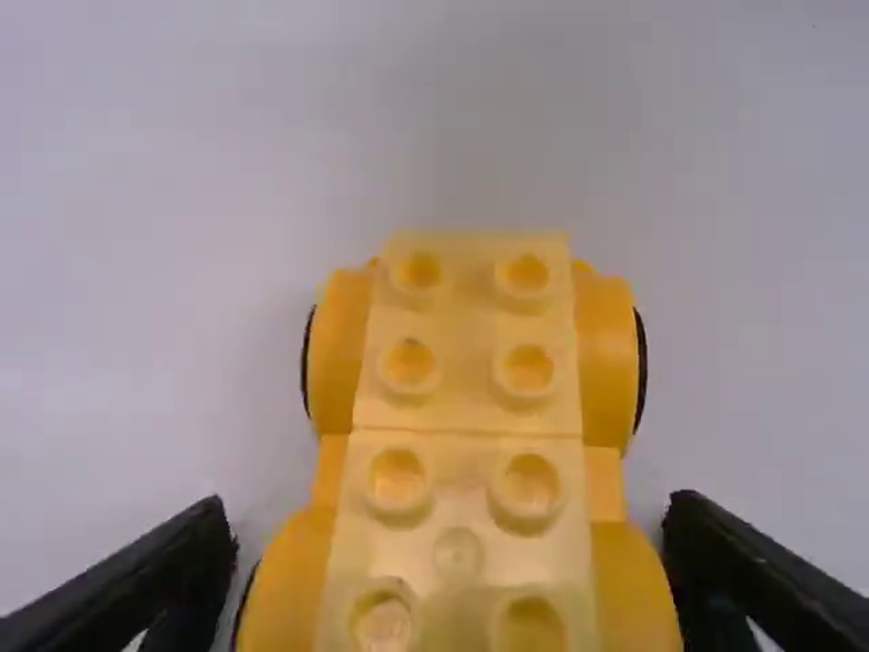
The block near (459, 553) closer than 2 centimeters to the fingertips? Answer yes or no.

no

